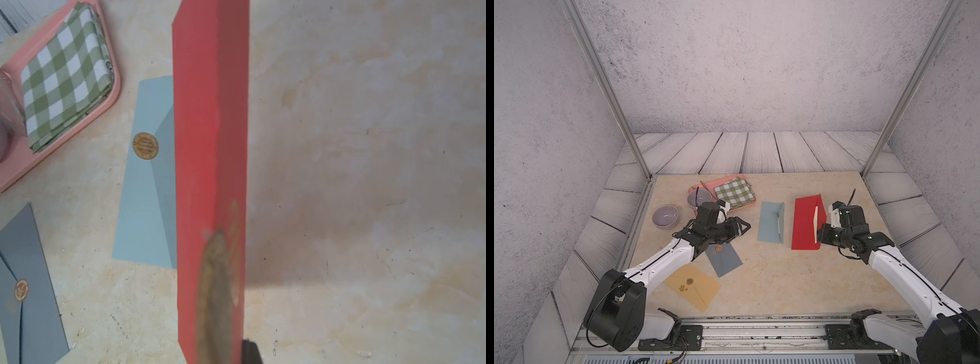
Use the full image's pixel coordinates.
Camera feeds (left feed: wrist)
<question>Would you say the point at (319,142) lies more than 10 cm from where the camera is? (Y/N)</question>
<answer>Y</answer>
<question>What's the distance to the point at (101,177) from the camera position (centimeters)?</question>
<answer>33.2 cm</answer>
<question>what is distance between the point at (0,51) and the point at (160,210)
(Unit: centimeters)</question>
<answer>50.5 cm</answer>
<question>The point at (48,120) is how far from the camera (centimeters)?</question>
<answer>36.9 cm</answer>
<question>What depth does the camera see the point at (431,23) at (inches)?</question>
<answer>9.1 in</answer>
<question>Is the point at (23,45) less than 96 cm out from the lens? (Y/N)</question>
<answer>Y</answer>
